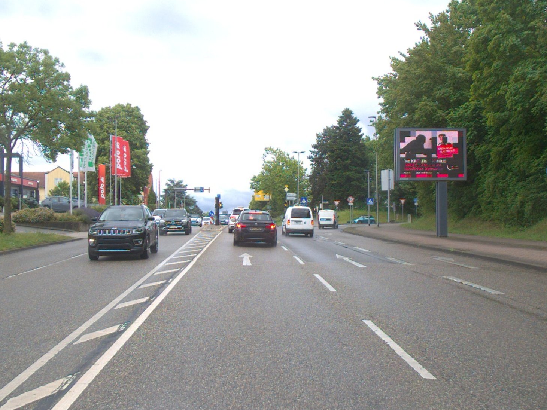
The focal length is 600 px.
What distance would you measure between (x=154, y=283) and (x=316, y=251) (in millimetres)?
12145

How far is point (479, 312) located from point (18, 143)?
2360 cm

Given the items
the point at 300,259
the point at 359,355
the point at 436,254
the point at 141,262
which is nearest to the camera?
the point at 359,355

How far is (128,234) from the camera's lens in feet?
60.9

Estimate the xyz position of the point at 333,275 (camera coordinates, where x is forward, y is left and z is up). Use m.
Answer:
(14.34, -1.41, -1.60)

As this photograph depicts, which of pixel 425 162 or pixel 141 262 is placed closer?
pixel 141 262

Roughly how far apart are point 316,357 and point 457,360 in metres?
1.50

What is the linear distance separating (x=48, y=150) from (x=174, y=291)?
21.0 metres

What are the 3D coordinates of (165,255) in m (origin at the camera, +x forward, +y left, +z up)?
(20.06, 3.60, -1.61)

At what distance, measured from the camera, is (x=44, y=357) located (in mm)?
6077

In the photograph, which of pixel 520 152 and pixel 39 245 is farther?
pixel 520 152

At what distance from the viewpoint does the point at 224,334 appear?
7422mm

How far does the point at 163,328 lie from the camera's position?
25.4 feet

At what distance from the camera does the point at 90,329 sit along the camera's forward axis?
7.62m

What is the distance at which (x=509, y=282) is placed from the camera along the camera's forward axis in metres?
13.3

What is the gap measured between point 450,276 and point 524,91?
17591mm

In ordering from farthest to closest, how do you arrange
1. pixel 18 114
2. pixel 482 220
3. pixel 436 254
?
1. pixel 482 220
2. pixel 18 114
3. pixel 436 254

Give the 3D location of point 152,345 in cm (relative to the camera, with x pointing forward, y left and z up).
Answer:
(678, 137, -151)

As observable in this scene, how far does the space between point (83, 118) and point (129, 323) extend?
20.1 metres

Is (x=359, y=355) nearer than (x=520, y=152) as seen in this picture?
Yes

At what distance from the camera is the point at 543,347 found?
279 inches

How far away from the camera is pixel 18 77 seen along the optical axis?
81.6 ft

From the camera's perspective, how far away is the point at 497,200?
36310 millimetres
